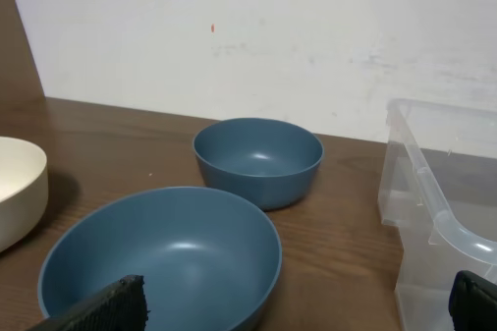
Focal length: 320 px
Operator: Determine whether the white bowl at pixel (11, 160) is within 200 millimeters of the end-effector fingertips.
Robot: No
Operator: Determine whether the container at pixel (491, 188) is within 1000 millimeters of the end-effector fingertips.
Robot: Yes
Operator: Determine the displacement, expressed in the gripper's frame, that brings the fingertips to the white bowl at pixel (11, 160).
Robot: 311 millimeters to the left, 65 millimeters down, 250 millimeters forward
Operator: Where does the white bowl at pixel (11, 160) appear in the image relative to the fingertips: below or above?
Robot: Above
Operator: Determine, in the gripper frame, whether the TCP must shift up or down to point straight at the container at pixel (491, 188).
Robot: Down
